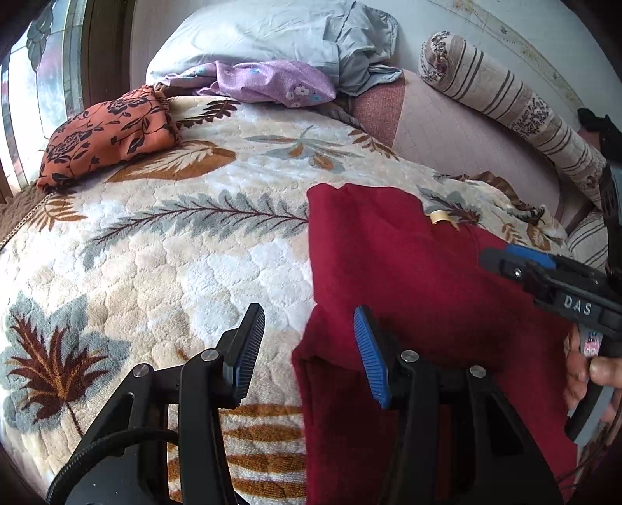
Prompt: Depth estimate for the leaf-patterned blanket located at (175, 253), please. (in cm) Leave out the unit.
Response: 17.1

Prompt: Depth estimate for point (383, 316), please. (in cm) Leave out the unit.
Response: 15.0

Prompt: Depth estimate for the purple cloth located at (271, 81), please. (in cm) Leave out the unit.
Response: 32.5

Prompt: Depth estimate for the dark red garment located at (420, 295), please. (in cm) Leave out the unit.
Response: 15.9

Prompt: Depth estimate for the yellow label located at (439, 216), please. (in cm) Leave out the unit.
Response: 26.9

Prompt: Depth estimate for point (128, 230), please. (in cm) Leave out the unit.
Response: 17.4

